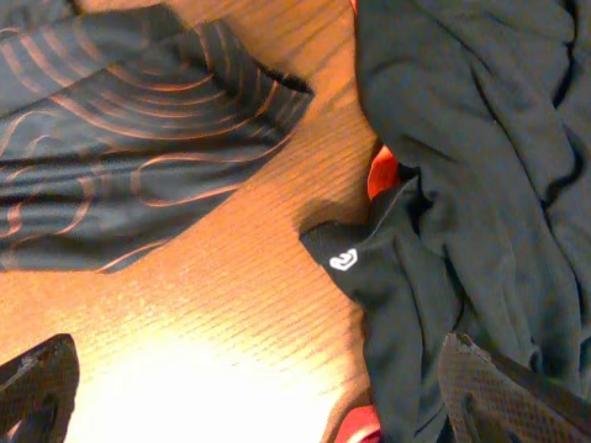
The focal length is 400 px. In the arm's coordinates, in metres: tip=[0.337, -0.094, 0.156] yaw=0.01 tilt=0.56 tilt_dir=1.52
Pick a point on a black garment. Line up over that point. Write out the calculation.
Black garment: at (504, 247)
Spot straight below the gripper: (246, 306)
Gap right in the picture ≈ 0.147 m
Gap up in the picture ≈ 0.036 m
Picture right, in the arm's axes = (cos(yaw), sin(yaw)) = (cos(0.01), sin(0.01)) = (1.000, 0.010)
Picture up, in the arm's axes = (-sin(yaw), cos(yaw)) = (-0.010, 1.000)
Move = gap right × picture right + gap up × picture up = 0.147 × (1.000, 0.010) + 0.036 × (-0.010, 1.000) = (0.147, 0.037) m
New position = tip + move = (0.337, -0.094) + (0.147, 0.037) = (0.484, -0.057) m
Length of the move = √(0.147² + 0.037²) = 0.152 m
Lined up already (within 0.02 m)? 0.152 ≥ 0.02, so no
